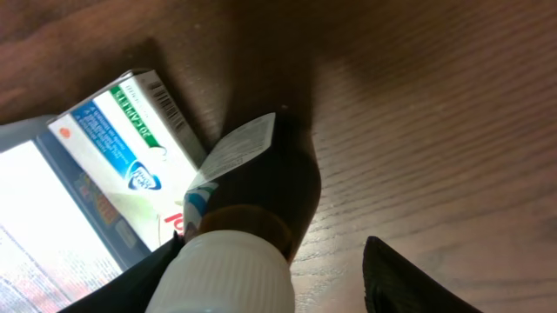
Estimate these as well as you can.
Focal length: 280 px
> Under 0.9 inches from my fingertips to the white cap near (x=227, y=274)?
no
